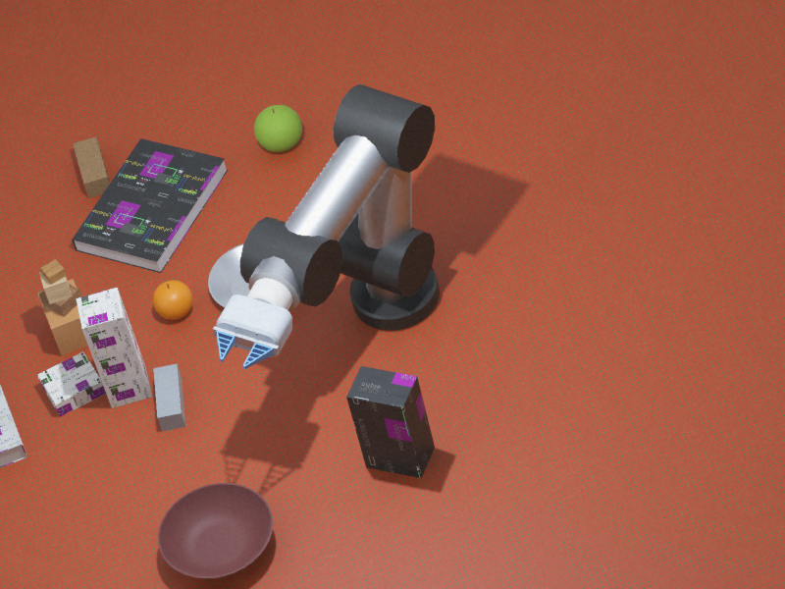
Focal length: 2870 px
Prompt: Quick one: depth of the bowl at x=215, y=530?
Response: 4.37 m.

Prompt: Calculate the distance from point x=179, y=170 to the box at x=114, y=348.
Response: 0.49 m.

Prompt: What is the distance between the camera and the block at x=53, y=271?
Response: 4.58 m.

